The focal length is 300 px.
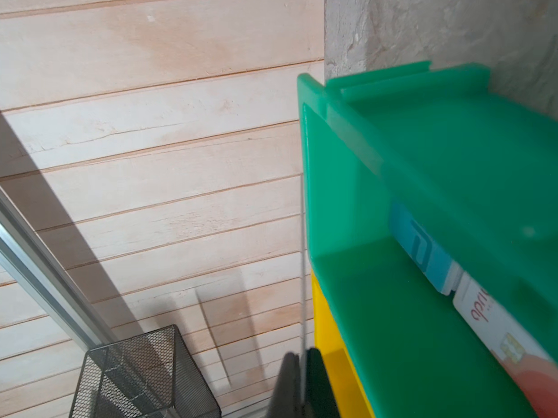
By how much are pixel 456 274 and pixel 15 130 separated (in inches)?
16.31

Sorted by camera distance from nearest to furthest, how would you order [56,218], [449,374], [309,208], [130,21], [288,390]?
[288,390] < [449,374] < [309,208] < [130,21] < [56,218]

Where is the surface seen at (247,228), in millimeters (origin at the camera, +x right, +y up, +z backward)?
(-48, -26, -464)

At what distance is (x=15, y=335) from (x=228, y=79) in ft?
1.58

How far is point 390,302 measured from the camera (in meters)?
0.17

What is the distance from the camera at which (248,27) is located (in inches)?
12.02

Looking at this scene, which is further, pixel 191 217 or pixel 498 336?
pixel 191 217

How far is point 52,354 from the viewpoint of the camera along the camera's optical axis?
0.53 meters

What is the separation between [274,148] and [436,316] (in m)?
0.28

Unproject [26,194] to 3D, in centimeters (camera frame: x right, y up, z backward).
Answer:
(-29.0, 1.6, -36.6)

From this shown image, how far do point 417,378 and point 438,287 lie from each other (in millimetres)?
46

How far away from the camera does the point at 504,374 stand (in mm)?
132

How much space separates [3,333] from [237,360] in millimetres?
395

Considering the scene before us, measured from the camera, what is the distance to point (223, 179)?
405 mm

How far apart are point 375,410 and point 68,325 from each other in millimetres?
440

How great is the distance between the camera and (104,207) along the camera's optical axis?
395mm

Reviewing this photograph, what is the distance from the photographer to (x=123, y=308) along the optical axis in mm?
506

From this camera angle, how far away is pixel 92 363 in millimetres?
457

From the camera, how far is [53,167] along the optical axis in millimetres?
353

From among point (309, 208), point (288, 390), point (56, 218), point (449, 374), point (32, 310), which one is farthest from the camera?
point (32, 310)

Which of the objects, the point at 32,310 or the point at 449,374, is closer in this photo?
the point at 449,374

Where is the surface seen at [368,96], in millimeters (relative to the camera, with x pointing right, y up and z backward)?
(33, 39, -107)

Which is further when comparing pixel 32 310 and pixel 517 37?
pixel 32 310
